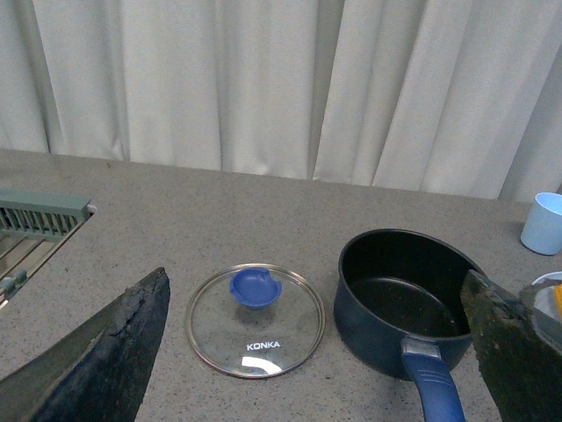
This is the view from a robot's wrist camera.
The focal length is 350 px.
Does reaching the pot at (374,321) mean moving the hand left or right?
right
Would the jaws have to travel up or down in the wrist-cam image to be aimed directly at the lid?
down
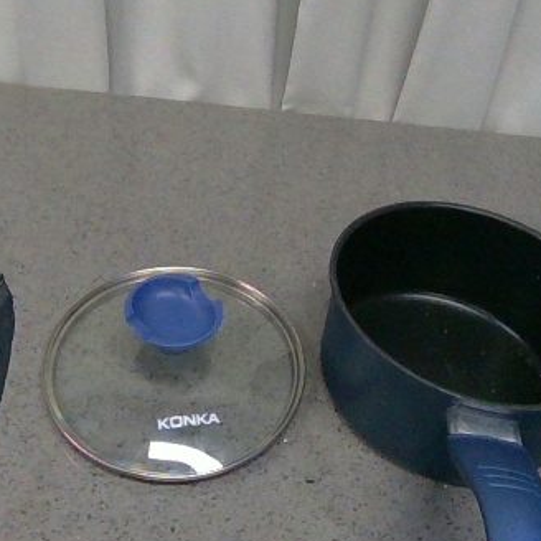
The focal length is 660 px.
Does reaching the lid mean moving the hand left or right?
left
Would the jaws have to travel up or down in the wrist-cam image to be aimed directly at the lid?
down
